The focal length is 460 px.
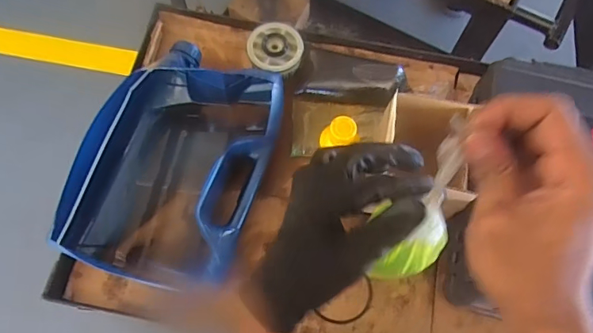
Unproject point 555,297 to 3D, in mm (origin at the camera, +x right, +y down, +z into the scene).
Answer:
(145, 74, 260)

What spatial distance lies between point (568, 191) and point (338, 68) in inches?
21.51

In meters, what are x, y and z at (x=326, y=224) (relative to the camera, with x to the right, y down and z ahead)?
(0.023, 0.044, 0.351)

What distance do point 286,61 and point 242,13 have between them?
106.0cm

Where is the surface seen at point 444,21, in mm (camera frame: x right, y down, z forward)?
(520, -512, 1629)

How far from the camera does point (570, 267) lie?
256 millimetres

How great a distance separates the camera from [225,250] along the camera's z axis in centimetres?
55.1

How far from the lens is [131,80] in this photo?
2.136 feet

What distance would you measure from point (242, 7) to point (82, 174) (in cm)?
119.5

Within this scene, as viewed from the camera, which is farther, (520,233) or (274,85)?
(274,85)

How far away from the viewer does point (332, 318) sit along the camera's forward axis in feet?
1.98

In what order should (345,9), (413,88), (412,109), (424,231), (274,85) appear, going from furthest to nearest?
(345,9) > (413,88) > (274,85) > (412,109) > (424,231)

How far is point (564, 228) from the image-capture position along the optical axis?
0.25 metres

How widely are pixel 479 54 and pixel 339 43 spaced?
0.29 m

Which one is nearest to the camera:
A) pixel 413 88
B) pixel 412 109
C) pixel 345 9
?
pixel 412 109

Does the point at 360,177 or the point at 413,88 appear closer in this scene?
the point at 360,177

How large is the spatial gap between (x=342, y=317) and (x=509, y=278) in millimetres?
371

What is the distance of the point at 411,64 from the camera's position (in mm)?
721

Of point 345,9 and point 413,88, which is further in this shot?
point 345,9

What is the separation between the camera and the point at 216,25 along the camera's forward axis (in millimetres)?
744

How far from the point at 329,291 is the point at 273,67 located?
395 mm

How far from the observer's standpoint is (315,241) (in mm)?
353

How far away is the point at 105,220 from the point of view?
2.023 ft
